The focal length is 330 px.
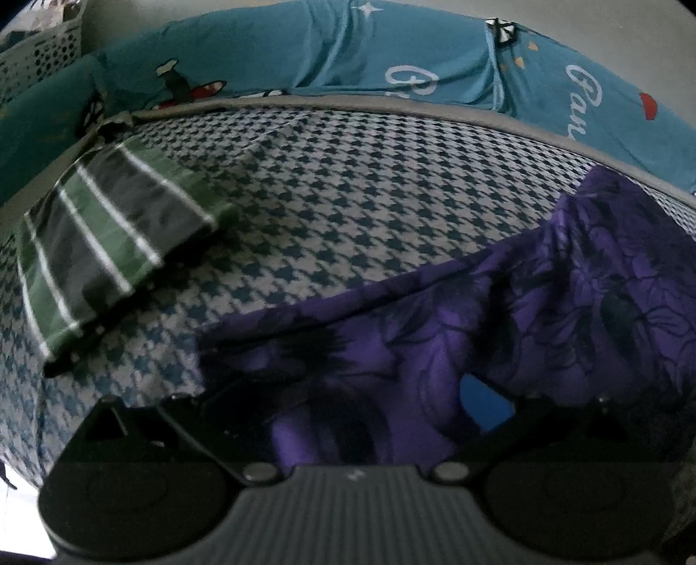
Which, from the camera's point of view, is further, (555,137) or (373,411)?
(555,137)

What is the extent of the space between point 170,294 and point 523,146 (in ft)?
1.454

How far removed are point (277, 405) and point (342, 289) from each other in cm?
9.1

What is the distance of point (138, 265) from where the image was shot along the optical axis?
181 millimetres

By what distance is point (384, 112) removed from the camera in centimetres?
39.2

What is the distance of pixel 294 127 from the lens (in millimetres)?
342

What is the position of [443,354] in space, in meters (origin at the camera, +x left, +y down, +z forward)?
(-0.046, 0.029, 0.166)

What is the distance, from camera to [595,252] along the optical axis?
0.209m

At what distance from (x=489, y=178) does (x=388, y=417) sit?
0.888 ft

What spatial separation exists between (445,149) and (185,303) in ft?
1.013

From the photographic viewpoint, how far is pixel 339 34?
351 millimetres

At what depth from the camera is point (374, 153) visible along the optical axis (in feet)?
1.046

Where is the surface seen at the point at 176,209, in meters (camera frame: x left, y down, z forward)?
(0.130, -0.066, 0.205)

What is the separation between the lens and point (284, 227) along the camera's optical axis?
9.68 inches

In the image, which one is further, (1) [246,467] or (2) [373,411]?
(2) [373,411]

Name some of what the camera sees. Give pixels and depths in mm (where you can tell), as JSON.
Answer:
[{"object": "white perforated basket", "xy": [39, 57]}, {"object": "houndstooth bed cover", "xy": [370, 195], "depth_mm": 276}]

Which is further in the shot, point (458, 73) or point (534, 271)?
point (458, 73)

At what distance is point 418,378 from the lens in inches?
6.33
